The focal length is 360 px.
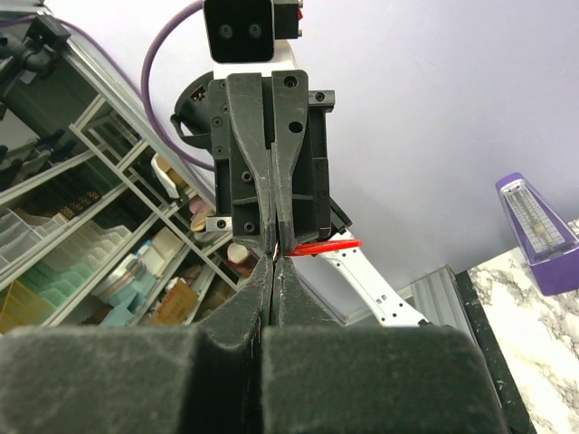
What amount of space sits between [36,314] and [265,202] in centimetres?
203.9

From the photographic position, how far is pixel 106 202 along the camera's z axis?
94.10 inches

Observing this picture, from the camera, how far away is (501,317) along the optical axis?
611mm

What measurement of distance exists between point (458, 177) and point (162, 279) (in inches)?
83.40

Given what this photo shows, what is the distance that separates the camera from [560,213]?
693 millimetres

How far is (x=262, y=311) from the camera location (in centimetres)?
8.9

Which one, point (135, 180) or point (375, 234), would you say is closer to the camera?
point (375, 234)

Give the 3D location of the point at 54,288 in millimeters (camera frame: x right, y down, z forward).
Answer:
(-1254, 370, 1856)

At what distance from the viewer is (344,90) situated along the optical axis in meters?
0.644

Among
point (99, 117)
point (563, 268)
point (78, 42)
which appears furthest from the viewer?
point (99, 117)

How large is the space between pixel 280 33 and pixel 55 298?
208.0 cm

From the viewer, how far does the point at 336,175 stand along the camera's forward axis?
2.396 feet

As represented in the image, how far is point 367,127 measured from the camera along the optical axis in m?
0.671

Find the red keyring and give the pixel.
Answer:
[326,245]

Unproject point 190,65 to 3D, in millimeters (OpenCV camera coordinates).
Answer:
(-190, -286, 659)

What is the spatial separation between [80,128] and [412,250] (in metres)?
2.337

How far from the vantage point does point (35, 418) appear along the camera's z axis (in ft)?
0.096

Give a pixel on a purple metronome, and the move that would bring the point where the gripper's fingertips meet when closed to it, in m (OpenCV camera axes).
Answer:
[536, 232], offset (0.391, 0.002, 0.403)

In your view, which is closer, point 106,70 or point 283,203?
point 283,203
